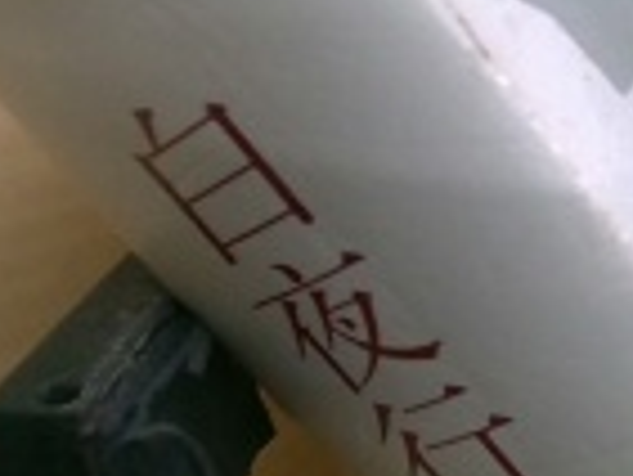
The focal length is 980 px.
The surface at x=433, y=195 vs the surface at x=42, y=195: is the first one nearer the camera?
Yes

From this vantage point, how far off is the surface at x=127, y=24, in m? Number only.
0.065

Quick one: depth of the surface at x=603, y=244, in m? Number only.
0.064

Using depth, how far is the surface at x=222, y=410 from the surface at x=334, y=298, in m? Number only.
0.018

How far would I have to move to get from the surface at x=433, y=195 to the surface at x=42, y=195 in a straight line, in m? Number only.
0.107

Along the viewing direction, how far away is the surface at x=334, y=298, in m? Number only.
0.071

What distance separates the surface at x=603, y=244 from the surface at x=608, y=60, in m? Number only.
0.016

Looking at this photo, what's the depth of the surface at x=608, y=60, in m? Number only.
0.071

